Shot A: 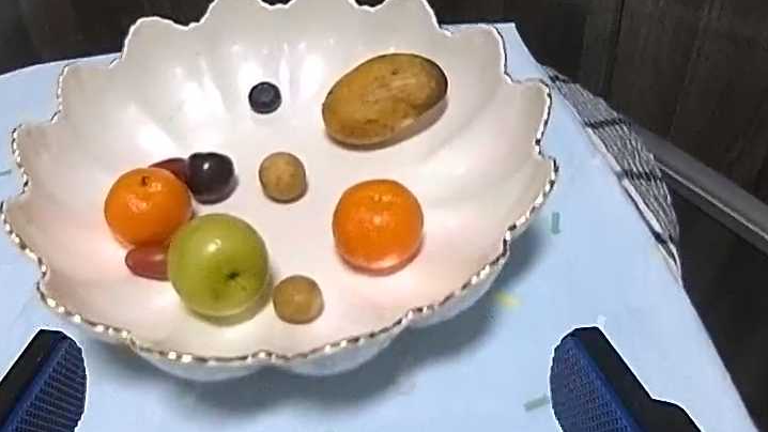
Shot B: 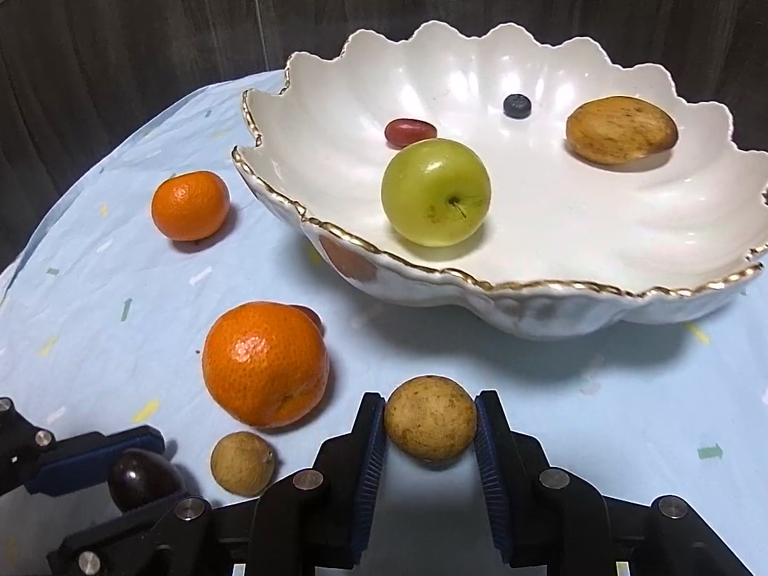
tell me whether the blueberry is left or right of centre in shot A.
left
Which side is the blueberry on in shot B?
right
